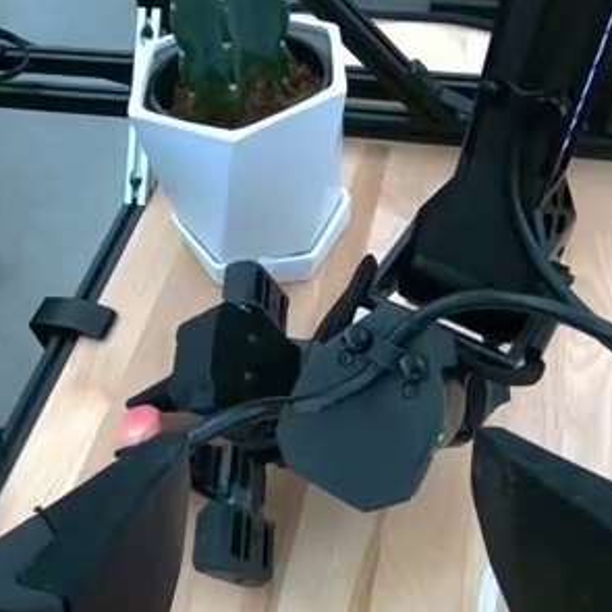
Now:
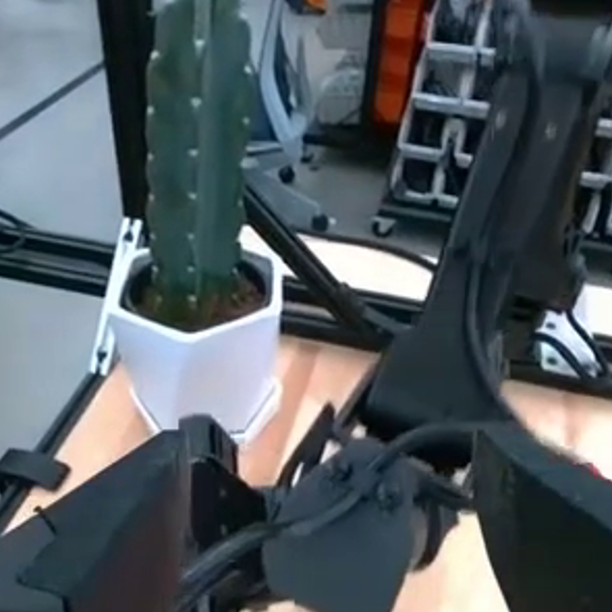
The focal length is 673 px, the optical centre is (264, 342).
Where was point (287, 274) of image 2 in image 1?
[349, 60]
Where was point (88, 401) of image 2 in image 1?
[127, 237]
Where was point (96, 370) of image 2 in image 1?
[132, 200]
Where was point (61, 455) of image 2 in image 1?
[104, 299]
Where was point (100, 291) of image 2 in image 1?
[125, 105]
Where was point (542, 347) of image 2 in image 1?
out of view
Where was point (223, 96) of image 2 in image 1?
out of view
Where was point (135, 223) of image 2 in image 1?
[153, 12]
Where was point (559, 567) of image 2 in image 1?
on the gripper
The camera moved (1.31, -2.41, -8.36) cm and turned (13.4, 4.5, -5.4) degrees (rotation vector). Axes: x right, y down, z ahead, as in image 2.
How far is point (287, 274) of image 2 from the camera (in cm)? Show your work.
Same point in image 1: (349, 60)
Lens distortion: small
Corrected for the turn = (349, 60) rotated by (-13.4, -4.5, 5.4) degrees = (309, 239)
Disparity in y = 239 - 274 = -35 px
Pixels from centre = 239 - 342 = -103 px
Depth = (focal length · move down - pixels from centre · move ahead) / disparity = (673 · (-2.41) - (-103) · (-8.36)) / (-35) = (-1621.93 - 861.08) / (-35) = -2483.01 / (-35) = 70.9 cm
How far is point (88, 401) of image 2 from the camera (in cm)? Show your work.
Same point in image 1: (127, 237)
Lens distortion: small
Corrected for the turn = (127, 237) rotated by (-13.4, -4.5, 5.4) degrees = (76, 380)
Disparity in y = 380 - 401 = -21 px
Pixels from centre = 380 - 342 = 38 px
Depth = (focal length · move down - pixels from centre · move ahead) / disparity = (673 · (-2.41) - 38 · (-8.36)) / (-21) = (-1621.93 - (-317.68)) / (-21) = -1304.25 / (-21) = 62.1 cm
